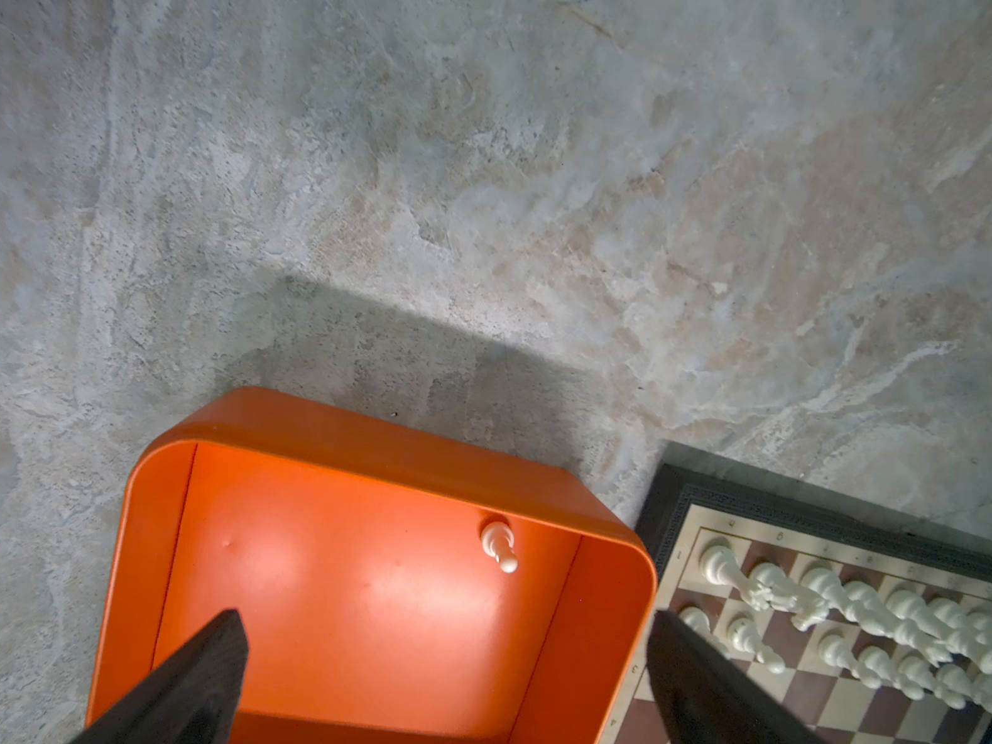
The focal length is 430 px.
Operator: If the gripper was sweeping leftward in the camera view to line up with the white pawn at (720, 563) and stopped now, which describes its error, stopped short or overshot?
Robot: overshot
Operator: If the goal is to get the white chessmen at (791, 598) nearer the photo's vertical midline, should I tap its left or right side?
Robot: right
